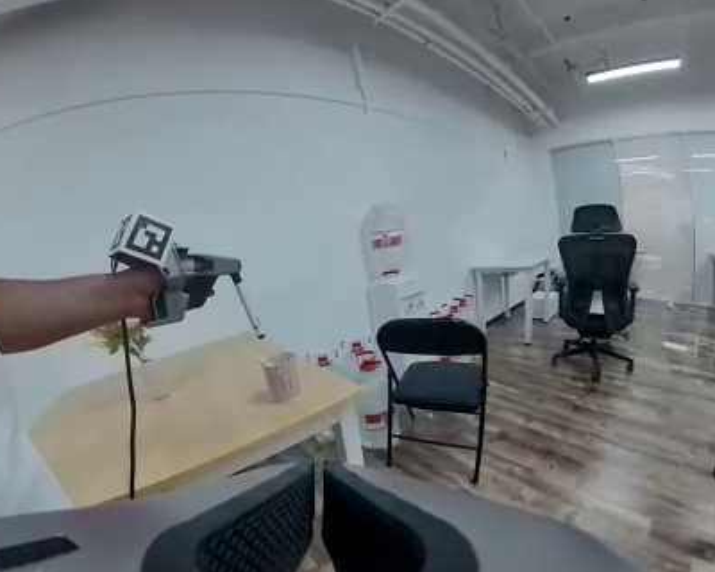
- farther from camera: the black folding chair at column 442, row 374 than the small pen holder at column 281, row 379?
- Yes.
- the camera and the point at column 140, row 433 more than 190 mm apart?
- Yes.
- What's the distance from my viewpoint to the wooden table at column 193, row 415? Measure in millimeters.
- 538 mm.
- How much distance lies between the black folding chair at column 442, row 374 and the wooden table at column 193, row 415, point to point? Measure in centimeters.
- 115 cm.
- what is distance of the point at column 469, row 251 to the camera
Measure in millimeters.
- 2732 mm.
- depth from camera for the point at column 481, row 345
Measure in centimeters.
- 96 cm.
